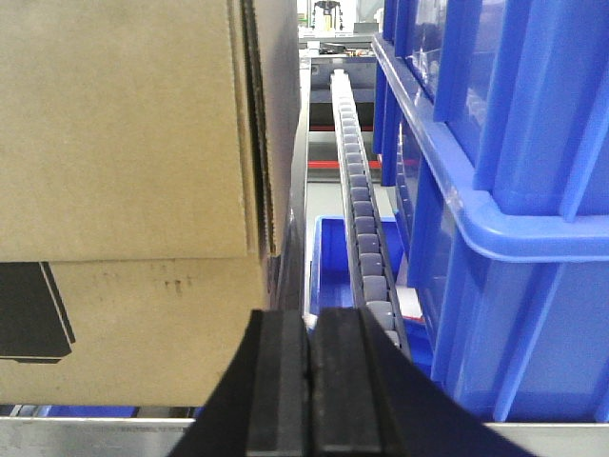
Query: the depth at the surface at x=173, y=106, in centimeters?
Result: 19.1 cm.
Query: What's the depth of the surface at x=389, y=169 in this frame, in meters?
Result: 0.636 m.
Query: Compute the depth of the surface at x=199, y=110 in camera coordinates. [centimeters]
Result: 19.2 cm.
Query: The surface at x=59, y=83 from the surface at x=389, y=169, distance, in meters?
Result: 0.495 m.
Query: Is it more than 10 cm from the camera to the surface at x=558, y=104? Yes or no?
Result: Yes.
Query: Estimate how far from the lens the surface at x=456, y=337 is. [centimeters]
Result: 30.6 cm.
